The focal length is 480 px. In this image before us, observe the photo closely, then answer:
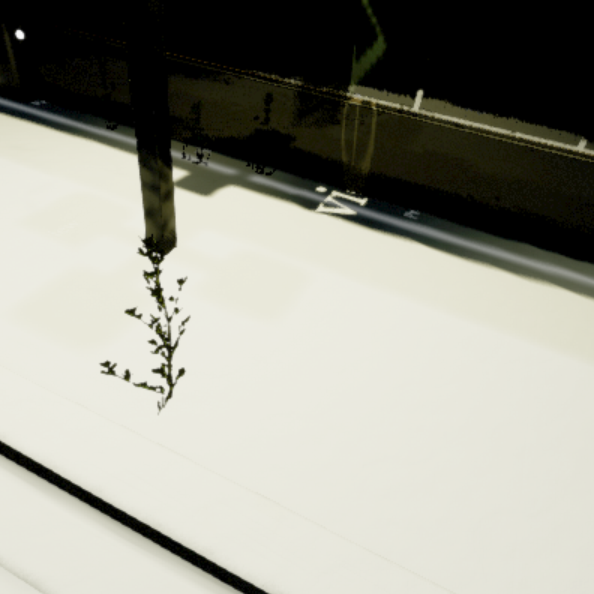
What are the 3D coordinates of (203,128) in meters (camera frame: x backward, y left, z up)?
(-5.66, 1.10, 1.98)

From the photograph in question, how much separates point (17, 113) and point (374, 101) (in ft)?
14.7

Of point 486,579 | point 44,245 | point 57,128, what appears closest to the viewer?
point 486,579

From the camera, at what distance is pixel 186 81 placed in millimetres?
5418

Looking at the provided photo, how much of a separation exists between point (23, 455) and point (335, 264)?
8.74ft

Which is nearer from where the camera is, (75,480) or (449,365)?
(75,480)

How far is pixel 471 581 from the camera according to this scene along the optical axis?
2.22 metres

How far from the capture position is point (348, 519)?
2.39 meters

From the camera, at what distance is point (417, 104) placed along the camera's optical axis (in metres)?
4.63

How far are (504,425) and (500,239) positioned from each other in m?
2.44

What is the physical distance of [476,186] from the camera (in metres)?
4.72

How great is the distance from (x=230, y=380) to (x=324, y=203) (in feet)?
8.46

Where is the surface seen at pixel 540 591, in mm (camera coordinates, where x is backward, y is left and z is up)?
(-2214, -1127, -1365)

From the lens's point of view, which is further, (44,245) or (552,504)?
(44,245)

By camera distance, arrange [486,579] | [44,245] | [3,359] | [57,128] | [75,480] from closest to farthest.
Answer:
1. [486,579]
2. [75,480]
3. [3,359]
4. [44,245]
5. [57,128]

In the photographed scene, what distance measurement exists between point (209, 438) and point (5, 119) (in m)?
5.35

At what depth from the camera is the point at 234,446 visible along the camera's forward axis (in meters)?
2.64

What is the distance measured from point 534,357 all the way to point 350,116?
289cm

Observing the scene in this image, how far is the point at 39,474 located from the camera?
2.58 m

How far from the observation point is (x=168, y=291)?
363cm

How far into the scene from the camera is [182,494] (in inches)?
93.2

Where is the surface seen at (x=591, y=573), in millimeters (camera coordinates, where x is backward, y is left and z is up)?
(-2315, -1423, -1338)

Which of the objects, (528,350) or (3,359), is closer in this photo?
(3,359)
